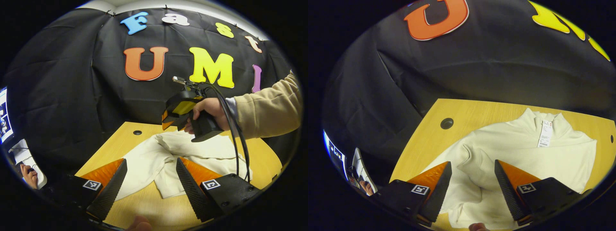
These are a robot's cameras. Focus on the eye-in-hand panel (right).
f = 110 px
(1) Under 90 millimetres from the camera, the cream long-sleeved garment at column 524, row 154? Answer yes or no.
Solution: No
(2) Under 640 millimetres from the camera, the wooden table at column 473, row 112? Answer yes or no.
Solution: Yes
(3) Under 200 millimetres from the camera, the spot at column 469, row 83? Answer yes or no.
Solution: No
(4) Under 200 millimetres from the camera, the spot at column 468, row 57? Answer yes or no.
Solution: No
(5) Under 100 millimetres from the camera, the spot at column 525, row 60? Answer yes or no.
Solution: No
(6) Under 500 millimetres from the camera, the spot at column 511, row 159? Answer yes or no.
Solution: Yes
